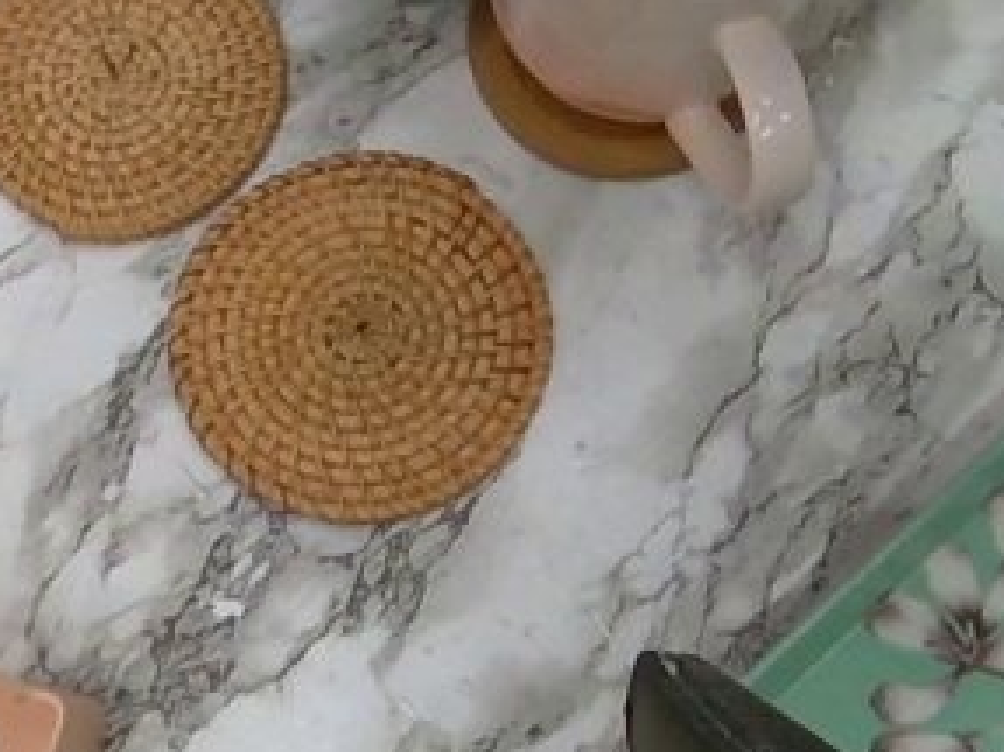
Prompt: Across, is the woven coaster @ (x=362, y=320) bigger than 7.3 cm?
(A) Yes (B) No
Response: (A)

